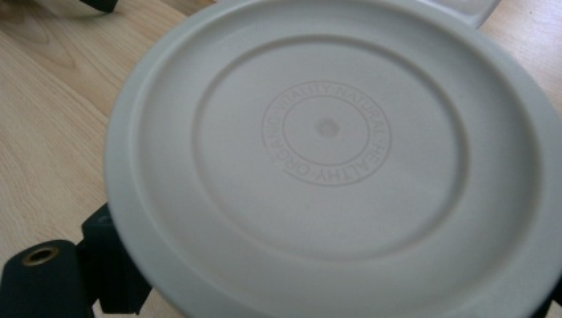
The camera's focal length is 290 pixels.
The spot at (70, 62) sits 8.1 inches from the camera.
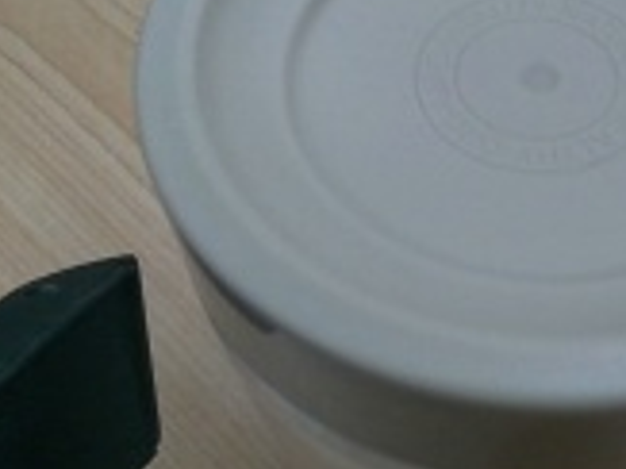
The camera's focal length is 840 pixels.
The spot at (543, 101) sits 3.3 inches from the camera.
